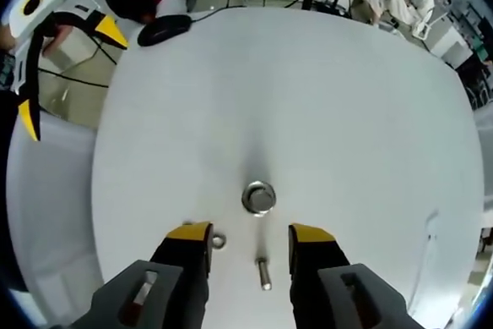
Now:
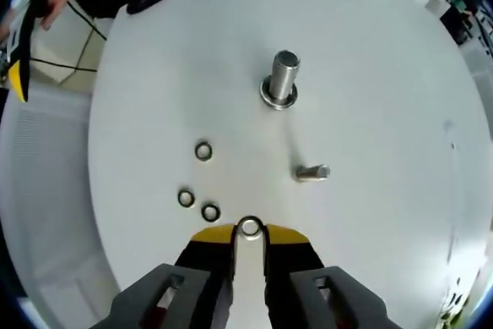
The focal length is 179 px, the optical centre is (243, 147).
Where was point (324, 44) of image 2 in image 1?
[325, 137]
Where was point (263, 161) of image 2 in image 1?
[234, 247]
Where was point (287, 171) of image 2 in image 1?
[252, 258]
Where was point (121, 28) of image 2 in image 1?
[131, 59]
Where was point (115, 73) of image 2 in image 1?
[119, 117]
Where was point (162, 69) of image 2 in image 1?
[161, 135]
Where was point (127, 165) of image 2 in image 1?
[124, 215]
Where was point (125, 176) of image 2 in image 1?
[122, 223]
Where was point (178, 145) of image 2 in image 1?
[168, 215]
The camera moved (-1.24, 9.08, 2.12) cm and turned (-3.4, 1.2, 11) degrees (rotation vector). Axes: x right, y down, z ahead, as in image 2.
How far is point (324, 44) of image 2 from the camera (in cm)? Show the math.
Match in image 1: (325, 137)
Lens distortion: too large to triangulate
Estimated depth ≈ 19.1 cm
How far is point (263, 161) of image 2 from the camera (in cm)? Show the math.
Match in image 1: (234, 247)
Lens distortion: too large to triangulate
Estimated depth ≈ 16.9 cm
